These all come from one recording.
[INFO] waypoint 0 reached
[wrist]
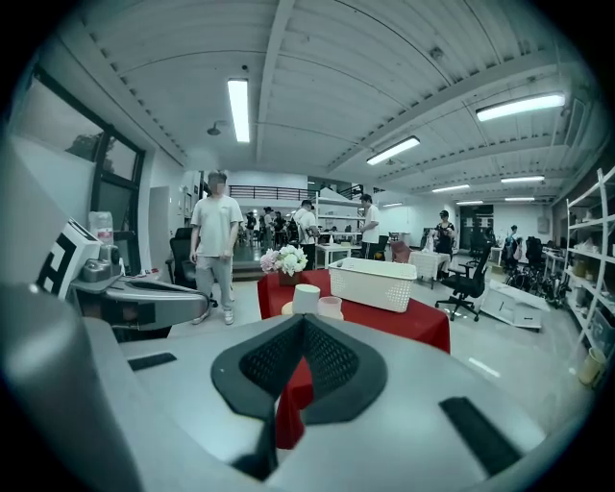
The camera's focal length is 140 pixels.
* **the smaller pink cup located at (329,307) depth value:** 1.3 feet
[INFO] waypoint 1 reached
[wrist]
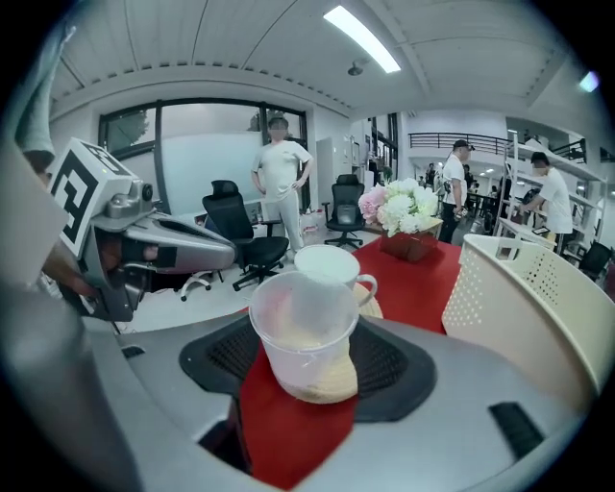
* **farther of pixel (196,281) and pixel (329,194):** pixel (329,194)
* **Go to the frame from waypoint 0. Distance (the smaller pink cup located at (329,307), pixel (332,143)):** 10.4 feet
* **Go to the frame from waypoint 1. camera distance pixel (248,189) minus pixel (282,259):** 1.2 feet
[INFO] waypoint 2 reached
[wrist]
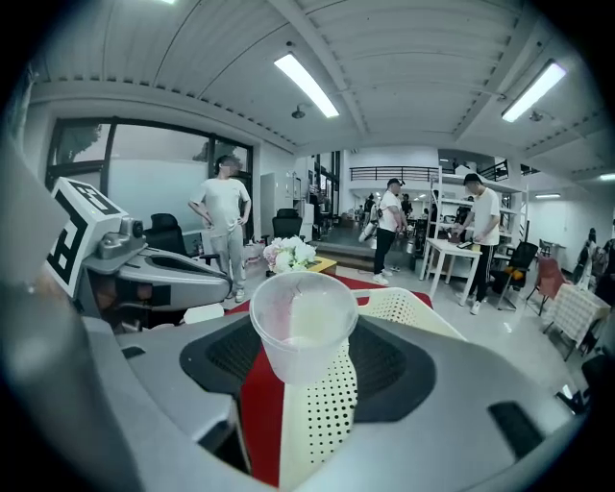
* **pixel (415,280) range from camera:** 6.8 feet
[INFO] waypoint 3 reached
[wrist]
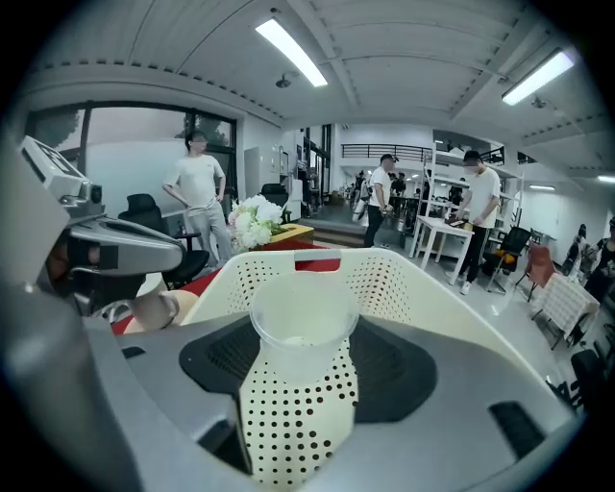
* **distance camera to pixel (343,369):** 0.5 feet
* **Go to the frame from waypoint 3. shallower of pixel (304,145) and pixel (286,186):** pixel (286,186)
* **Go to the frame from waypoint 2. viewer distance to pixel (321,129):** 8.6 feet
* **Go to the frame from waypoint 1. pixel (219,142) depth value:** 5.9 feet
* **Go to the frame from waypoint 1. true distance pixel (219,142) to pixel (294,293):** 8.9 feet
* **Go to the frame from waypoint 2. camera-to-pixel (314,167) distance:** 15.5 feet
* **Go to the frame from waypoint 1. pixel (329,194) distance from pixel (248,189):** 4.8 feet
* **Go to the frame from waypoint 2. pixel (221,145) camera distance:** 7.4 feet
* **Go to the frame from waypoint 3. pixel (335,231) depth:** 10.2 feet
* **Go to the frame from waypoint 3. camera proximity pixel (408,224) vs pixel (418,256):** pixel (418,256)
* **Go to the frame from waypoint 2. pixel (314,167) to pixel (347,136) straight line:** 6.5 feet
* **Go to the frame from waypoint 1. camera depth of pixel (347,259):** 0.6 feet
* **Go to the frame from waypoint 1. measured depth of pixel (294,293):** 0.3 feet
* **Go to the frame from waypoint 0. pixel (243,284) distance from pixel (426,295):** 11.2 feet
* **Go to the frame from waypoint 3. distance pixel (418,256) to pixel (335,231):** 5.6 feet
